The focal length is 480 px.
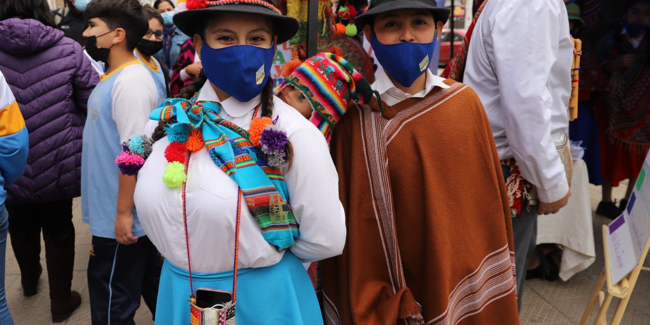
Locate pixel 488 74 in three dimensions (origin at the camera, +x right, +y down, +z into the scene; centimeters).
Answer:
(79, -43, 235)

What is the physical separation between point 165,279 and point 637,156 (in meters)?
4.69

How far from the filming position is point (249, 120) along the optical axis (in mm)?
1604

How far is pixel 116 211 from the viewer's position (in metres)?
2.53

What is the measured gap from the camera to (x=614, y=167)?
15.8ft

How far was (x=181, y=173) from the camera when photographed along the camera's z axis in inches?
58.0

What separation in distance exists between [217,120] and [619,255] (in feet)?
6.91

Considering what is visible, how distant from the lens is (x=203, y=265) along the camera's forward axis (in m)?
1.54

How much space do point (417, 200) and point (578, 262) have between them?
98.3 inches

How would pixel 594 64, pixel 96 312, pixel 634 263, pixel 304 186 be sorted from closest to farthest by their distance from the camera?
pixel 304 186 → pixel 634 263 → pixel 96 312 → pixel 594 64

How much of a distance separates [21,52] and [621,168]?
5.13 m

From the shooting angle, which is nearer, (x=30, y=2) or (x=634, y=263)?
(x=634, y=263)

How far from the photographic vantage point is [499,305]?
2100 mm

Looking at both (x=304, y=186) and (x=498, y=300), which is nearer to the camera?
(x=304, y=186)

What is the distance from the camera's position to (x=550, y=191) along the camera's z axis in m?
2.27

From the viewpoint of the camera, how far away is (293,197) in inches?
60.8

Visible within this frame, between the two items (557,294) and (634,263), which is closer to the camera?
(634,263)

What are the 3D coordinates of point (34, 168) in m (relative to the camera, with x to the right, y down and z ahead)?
(-1.75, 0.04, 2.92)

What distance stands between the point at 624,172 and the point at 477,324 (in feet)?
11.8

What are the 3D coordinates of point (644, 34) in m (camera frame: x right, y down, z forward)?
(2.88, -1.15, 4.38)

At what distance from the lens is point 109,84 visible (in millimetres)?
2480

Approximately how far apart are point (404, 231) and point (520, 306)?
4.95ft

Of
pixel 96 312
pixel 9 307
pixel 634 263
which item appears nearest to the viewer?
pixel 634 263
